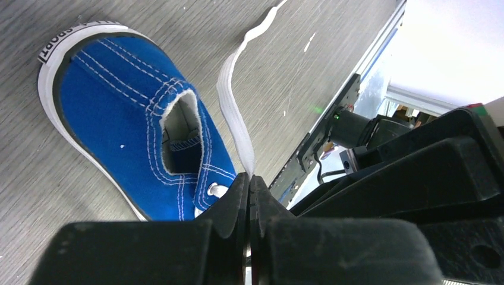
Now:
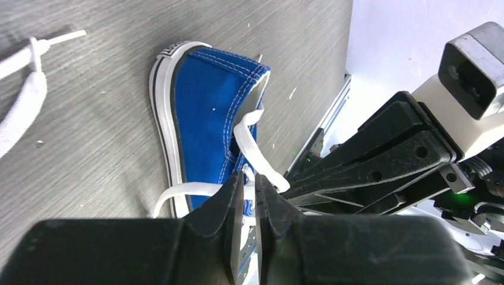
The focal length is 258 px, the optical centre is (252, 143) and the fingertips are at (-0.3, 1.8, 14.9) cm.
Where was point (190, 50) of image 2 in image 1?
[74, 50]
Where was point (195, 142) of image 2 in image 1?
[123, 177]
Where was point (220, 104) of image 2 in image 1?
[128, 140]
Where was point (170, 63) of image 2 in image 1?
[48, 76]
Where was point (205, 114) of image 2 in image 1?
[116, 151]
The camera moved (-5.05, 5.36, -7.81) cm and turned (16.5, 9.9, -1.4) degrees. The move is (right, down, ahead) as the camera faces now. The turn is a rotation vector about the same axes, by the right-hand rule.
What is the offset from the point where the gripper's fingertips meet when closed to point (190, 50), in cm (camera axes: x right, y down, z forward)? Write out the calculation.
Match in image 1: (74, 50)
Lens distortion: small
With the camera's turn undone = (74, 50) rotated by (-16.5, -9.9, 1.4) degrees = (16, 116)
Shift in x = 16 − 190 = -174 px
Pixels from centre = 16 − 252 = -236 px
Depth = (focal length × move right − pixels from centre × move ahead) ÷ shift = (258 × (-5.05) − (-236) × (-7.81)) ÷ (-174) = (-1302.9 − 1843.16) ÷ (-174) = -3146.06 ÷ (-174) = 18.1 cm
Right of the camera = (x − centre x) × depth ÷ focal length = (190 − 252) × 18.1 ÷ 258 = -4.3 cm
Down from the camera = (y − centre y) × depth ÷ focal length = (50 − 143) × 18.1 ÷ 258 = -6.5 cm
Offset = (right, down, depth) − fingertips = (-4.3, -6.5, 18.1) − (-0.3, 1.8, 14.9) = (-4.0, -8.3, 3.2) cm
Would the fingertips close on that exact spot? no
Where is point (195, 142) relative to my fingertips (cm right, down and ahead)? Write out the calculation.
Match in image 1: (123, 177)
Lens distortion: small
With the camera's turn undone = (123, 177) rotated by (-16.5, -9.9, 1.4) degrees = (44, 263)
Shift in x = 44 − 195 = -151 px
Pixels from centre = 44 − 252 = -208 px
Depth = (focal length × move right − pixels from centre × move ahead) ÷ shift = (258 × (-5.05) − (-208) × (-7.81)) ÷ (-151) = (-1302.9 − 1624.48) ÷ (-151) = -2927.38 ÷ (-151) = 19.4 cm
Right of the camera = (x − centre x) × depth ÷ focal length = (195 − 252) × 19.4 ÷ 258 = -4.3 cm
Down from the camera = (y − centre y) × depth ÷ focal length = (142 − 143) × 19.4 ÷ 258 = -0.1 cm
Offset = (right, down, depth) − fingertips = (-4.3, -0.1, 19.4) − (-0.3, 1.8, 14.9) = (-4.0, -1.9, 4.5) cm
Would the fingertips close on that exact spot? no
